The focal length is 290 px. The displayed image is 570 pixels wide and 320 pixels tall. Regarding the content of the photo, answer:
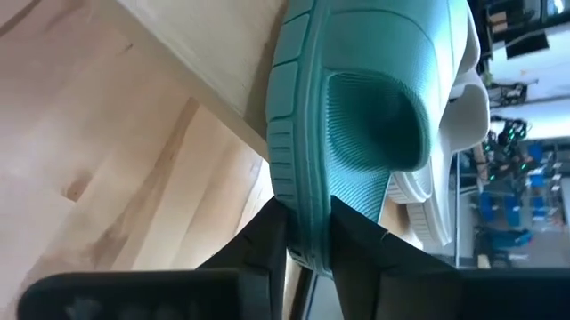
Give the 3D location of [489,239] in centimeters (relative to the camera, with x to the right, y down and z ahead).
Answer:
(323.1, 128.7, 450.6)

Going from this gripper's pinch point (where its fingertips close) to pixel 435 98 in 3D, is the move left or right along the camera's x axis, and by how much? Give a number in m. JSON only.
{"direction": "right", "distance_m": 0.052}

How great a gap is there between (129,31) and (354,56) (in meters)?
0.072

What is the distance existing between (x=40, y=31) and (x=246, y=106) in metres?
0.169

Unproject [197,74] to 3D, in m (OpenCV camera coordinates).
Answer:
(-0.030, -0.029, 0.101)

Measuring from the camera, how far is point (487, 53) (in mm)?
3559

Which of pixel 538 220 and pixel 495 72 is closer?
pixel 495 72

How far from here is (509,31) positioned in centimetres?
348.5

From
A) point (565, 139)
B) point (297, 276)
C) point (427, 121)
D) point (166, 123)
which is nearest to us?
point (427, 121)

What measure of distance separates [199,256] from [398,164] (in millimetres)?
205

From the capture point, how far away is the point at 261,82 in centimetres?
12.4

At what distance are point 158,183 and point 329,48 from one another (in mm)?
194

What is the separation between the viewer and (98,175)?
20.6cm

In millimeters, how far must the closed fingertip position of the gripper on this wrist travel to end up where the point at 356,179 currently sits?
33

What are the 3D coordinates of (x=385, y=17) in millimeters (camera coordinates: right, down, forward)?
(36, -50, 102)

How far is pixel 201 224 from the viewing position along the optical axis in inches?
10.63

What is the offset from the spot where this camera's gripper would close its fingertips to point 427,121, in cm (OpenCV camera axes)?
(4.5, -3.3, 0.3)

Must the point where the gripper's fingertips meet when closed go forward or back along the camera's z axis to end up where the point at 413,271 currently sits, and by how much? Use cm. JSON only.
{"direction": "back", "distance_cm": 5.2}

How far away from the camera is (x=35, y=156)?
0.179 metres

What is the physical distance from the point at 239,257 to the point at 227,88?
68 millimetres

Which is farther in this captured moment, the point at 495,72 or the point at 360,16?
the point at 495,72

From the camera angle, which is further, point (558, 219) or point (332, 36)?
point (558, 219)

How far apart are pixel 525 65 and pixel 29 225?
4792 mm

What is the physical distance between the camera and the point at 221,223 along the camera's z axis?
28.8 cm

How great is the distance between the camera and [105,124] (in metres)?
0.212

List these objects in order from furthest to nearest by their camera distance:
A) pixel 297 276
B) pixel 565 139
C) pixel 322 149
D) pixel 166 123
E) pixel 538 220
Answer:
pixel 538 220 → pixel 565 139 → pixel 297 276 → pixel 166 123 → pixel 322 149

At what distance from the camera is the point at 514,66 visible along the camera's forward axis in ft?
11.847
